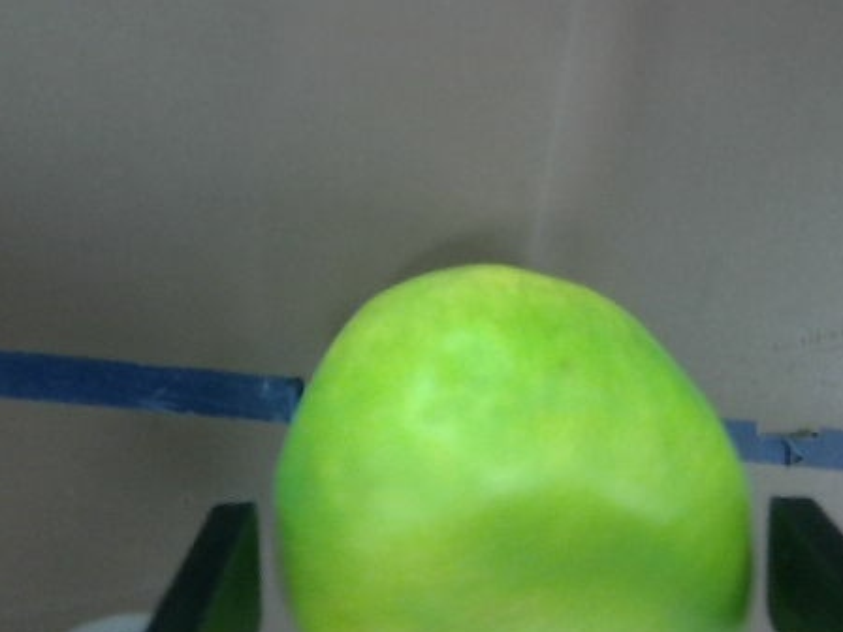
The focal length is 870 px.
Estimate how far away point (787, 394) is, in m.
0.20
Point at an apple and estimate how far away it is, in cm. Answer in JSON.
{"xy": [507, 480], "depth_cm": 14.0}
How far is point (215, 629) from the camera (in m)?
0.12
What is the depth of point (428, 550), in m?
0.14
